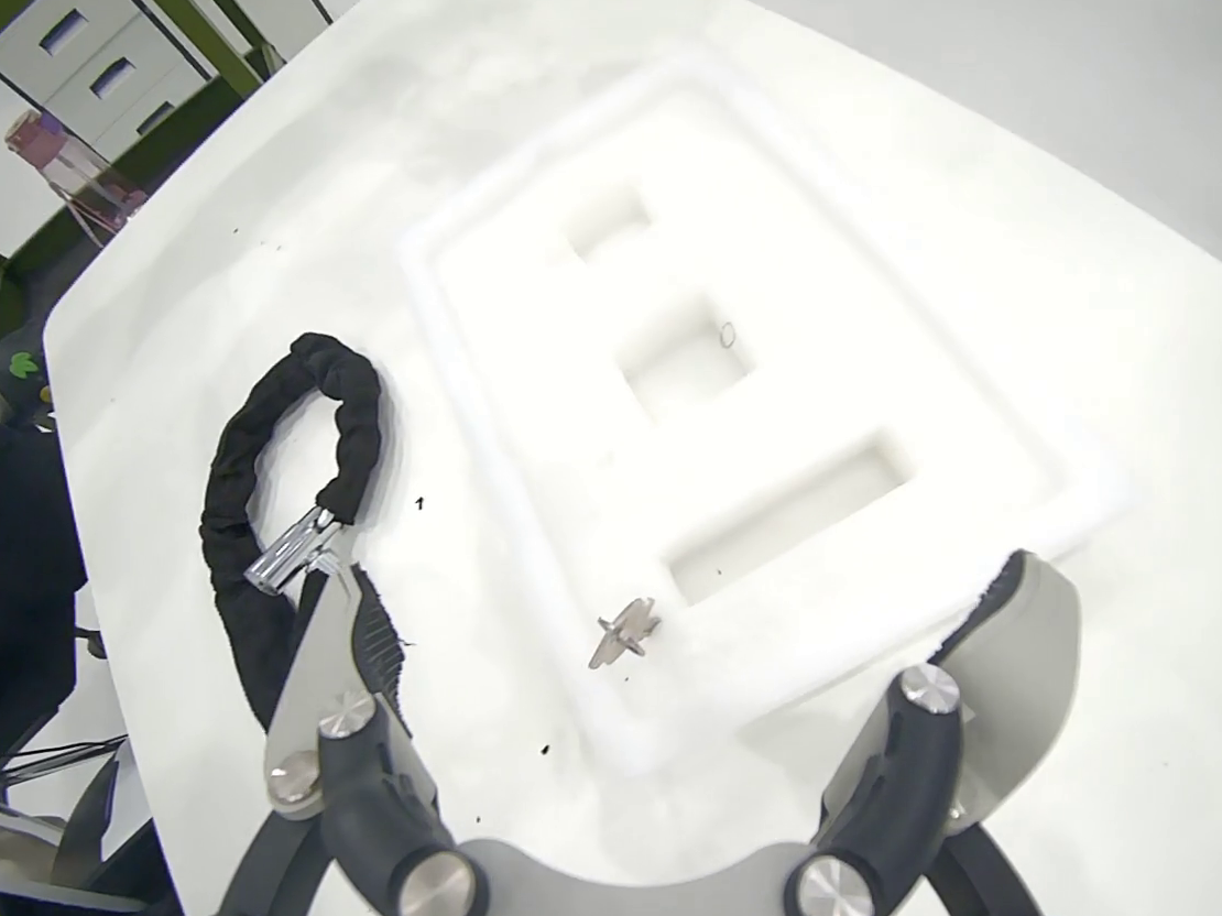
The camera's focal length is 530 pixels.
The width across the white foam tray @ column 713, row 400 works out to 212 millimetres.
